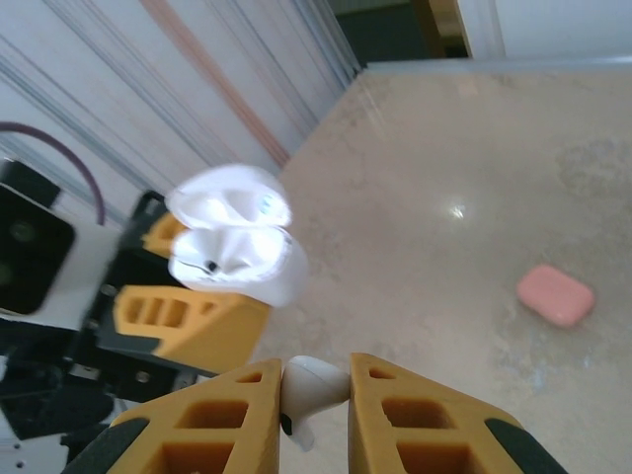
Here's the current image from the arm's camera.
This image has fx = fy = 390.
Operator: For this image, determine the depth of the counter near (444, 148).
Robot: Around 562 millimetres
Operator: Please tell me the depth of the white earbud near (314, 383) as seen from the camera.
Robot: Around 84 millimetres
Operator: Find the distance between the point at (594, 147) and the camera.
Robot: Around 439 millimetres
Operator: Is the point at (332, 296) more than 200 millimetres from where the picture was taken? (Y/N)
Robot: Y
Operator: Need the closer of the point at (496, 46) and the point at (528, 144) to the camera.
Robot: The point at (528, 144)
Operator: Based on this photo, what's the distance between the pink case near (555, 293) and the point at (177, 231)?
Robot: Around 344 millimetres
